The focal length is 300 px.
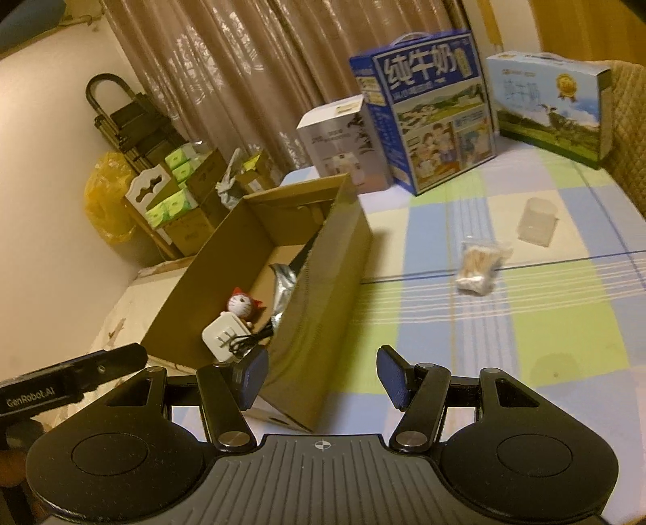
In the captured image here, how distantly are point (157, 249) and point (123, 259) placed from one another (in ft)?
0.773

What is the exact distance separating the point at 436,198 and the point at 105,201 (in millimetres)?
1492

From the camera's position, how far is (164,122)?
65.13 inches

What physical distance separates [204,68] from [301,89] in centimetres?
61.2

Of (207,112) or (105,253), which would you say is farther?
(207,112)

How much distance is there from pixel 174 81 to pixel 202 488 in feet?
6.891

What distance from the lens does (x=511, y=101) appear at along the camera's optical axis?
1.583 feet

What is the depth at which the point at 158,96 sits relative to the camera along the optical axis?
1552 mm

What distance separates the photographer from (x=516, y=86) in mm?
441

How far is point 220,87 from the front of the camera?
1.426 m

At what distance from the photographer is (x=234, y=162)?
48.78 inches

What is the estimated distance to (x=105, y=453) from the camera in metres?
0.042

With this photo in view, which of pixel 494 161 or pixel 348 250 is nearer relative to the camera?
pixel 348 250

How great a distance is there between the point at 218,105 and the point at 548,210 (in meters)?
1.775

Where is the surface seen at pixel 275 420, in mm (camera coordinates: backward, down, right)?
(-308, 157, -52)

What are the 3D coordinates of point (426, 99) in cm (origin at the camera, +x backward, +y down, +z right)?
(-42.6, -30.5, 17.7)

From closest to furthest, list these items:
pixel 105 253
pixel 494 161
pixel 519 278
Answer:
pixel 519 278 → pixel 494 161 → pixel 105 253

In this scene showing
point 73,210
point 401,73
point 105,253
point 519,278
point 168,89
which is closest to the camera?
point 519,278

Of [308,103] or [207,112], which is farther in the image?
[207,112]

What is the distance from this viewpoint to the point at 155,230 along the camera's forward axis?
132.9cm

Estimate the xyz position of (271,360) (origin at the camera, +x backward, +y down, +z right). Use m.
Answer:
(-0.253, 0.070, -0.044)

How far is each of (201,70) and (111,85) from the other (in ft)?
2.281

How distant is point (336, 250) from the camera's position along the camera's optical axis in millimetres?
373
